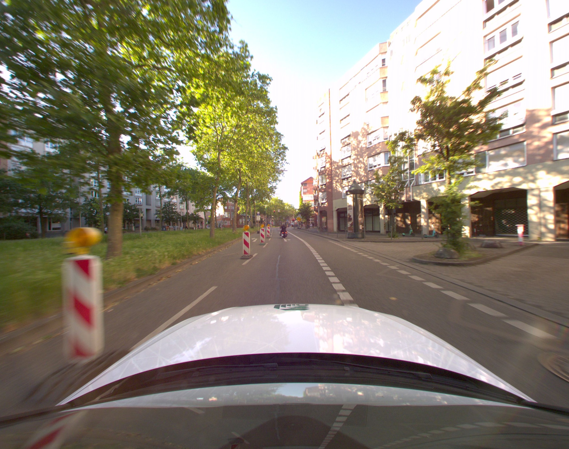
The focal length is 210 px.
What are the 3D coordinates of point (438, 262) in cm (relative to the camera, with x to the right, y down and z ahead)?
(527, 135, 749)

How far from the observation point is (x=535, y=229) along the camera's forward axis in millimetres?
13181

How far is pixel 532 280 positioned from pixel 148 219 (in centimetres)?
7252

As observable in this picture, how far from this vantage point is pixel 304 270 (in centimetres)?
702

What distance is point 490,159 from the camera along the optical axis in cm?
1515

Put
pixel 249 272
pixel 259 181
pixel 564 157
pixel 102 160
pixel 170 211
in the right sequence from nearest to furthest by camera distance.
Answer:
pixel 102 160 < pixel 249 272 < pixel 564 157 < pixel 259 181 < pixel 170 211

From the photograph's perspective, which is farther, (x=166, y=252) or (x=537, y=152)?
(x=537, y=152)

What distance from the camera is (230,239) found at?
18.1 metres

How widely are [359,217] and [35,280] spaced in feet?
61.7

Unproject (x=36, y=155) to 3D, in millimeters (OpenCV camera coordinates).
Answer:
(-5708, -1502, 4816)

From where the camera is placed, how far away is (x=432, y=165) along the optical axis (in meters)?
9.49

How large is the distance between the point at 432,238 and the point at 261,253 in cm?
1402

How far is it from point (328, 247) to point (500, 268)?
7957mm

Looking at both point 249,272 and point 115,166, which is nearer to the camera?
point 115,166

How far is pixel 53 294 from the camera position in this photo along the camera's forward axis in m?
3.67

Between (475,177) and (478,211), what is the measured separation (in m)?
3.61

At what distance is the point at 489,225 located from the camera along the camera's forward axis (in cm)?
1705

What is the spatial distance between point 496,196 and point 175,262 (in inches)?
887

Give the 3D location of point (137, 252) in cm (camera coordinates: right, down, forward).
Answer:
(-543, 104, 763)

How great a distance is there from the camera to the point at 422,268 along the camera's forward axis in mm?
7195

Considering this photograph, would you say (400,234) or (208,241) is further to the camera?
(400,234)

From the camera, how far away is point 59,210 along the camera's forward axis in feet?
87.9

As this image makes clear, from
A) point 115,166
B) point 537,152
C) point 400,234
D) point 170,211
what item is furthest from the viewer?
point 170,211
